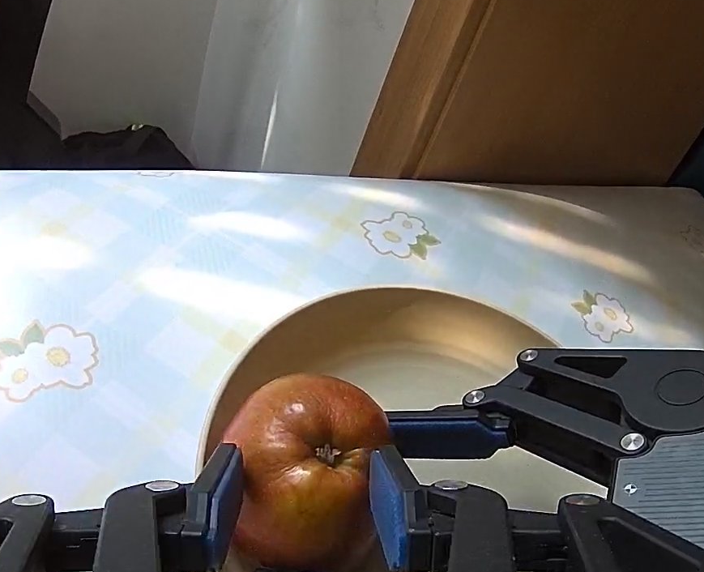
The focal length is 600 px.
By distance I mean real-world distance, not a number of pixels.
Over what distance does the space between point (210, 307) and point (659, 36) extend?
381mm

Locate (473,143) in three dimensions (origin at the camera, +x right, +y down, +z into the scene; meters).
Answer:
(0.087, -0.101, 0.417)

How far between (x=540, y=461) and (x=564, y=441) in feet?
0.282

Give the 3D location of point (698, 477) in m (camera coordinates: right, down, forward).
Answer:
(0.094, 0.049, 0.136)

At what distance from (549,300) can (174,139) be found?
2.763 ft

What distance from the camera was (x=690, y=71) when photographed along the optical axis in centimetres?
43.4

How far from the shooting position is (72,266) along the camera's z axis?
256mm

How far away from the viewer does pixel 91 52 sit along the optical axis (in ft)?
2.728

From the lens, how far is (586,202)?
0.448 metres

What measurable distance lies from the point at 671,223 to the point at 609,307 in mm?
178

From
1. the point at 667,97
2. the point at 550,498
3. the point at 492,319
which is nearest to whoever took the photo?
the point at 550,498

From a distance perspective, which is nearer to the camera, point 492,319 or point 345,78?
point 492,319

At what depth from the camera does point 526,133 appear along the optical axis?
427 millimetres

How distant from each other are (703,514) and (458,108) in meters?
0.315

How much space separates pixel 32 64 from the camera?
1.776 ft

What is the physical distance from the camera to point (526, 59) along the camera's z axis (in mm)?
372

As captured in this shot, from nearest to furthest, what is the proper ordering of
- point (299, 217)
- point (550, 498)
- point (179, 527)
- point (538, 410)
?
point (179, 527), point (538, 410), point (550, 498), point (299, 217)

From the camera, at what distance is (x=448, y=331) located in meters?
0.275

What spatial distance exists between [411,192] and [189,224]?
0.147 metres

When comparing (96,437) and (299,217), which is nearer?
(96,437)

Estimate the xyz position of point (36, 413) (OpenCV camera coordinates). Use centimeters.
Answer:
(-11.8, 4.8, 20.3)

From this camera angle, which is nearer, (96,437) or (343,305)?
(96,437)

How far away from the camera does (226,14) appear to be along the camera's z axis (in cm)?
81.9
